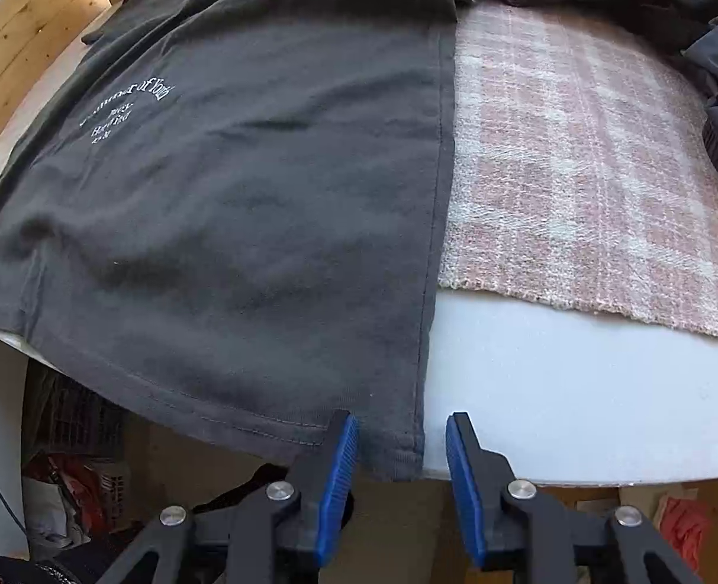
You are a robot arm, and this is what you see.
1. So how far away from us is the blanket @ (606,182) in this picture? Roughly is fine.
~15 cm
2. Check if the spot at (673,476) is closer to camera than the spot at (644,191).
Yes
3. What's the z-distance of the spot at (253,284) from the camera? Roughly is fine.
~15 cm
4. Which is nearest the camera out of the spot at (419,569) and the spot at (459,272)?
The spot at (459,272)
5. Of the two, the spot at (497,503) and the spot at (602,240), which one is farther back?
The spot at (602,240)
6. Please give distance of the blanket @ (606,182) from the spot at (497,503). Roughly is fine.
~16 cm
